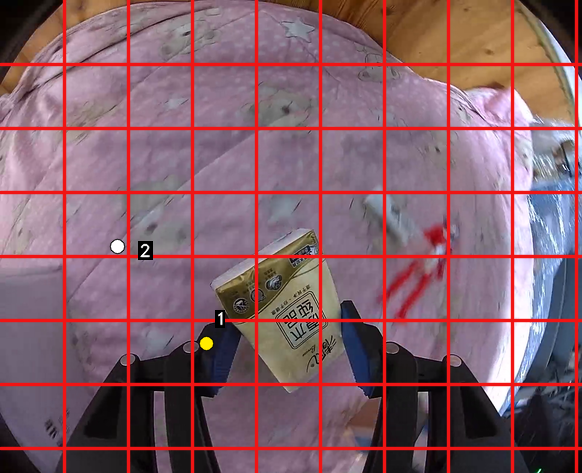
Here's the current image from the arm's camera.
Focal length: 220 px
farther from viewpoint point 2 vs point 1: point 2
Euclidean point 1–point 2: 10.5 centimetres
